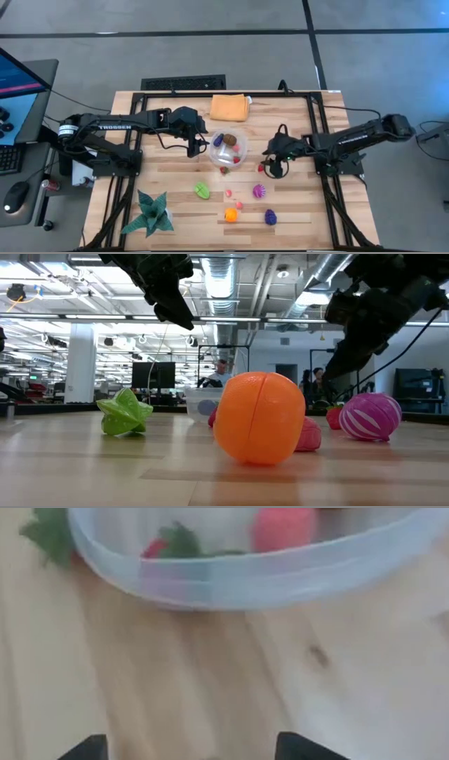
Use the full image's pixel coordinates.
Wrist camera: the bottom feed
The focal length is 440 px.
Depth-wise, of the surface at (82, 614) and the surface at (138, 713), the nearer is the surface at (138, 713).
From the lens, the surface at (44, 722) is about 202 millimetres away.
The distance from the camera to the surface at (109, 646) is 221 millimetres.
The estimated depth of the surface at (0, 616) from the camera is 236 millimetres.
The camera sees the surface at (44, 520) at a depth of 230 millimetres.
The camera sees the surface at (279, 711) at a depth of 198 millimetres.
